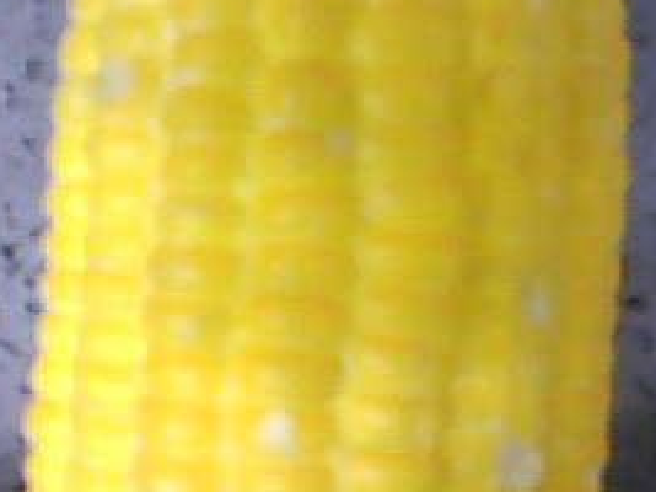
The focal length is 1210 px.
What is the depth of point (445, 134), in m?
0.09
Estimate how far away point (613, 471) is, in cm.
13.6
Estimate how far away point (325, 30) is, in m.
0.09
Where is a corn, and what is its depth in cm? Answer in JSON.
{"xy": [318, 416], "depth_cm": 8.9}
